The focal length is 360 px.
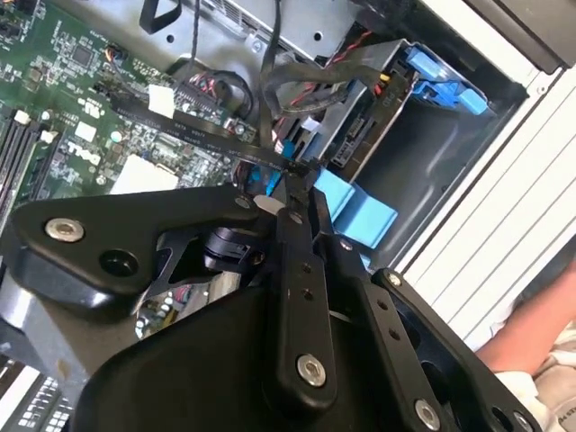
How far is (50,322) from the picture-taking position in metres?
0.062

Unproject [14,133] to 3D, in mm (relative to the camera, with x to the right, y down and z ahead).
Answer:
(-208, -62, 268)

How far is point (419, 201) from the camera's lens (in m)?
0.216

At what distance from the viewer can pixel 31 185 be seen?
0.938 ft

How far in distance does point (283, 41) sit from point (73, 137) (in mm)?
194

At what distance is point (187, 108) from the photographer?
0.293m

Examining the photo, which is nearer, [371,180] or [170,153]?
[371,180]

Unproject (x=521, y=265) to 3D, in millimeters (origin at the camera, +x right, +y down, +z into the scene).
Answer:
(285, 62, 429)

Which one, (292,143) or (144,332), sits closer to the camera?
(292,143)

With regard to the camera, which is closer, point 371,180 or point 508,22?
point 508,22

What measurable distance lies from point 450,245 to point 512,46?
0.917ft

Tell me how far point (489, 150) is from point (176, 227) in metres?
0.166

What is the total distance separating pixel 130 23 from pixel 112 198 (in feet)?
0.831

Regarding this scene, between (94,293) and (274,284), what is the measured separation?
39 millimetres

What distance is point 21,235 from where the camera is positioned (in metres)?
0.063

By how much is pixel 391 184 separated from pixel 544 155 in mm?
240

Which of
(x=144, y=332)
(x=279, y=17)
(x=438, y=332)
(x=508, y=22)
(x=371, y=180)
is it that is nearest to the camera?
(x=438, y=332)

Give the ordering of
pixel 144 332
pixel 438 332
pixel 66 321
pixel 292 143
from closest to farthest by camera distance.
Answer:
pixel 66 321, pixel 438 332, pixel 292 143, pixel 144 332

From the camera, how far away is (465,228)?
39.8 cm

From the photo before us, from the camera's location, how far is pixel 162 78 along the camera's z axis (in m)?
0.282

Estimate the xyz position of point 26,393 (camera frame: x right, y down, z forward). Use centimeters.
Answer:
(-22.2, 15.2, 30.0)

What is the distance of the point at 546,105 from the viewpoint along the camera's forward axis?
35.5 centimetres

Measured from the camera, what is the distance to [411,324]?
0.105 m
